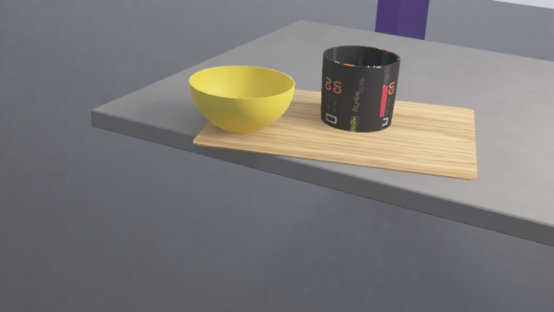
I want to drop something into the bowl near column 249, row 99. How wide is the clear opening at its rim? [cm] 14.7
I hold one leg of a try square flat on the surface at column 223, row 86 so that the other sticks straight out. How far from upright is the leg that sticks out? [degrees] 65
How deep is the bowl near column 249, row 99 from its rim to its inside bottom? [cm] 6.2
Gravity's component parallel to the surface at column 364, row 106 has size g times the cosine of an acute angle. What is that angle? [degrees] 2
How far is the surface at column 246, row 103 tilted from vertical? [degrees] 3
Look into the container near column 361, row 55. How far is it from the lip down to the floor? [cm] 9.5
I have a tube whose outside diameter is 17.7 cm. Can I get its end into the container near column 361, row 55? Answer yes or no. no
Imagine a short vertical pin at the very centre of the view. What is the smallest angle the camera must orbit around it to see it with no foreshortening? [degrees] 23
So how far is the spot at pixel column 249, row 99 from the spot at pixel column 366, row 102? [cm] 17.6
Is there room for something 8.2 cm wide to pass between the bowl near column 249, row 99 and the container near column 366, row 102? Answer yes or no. no
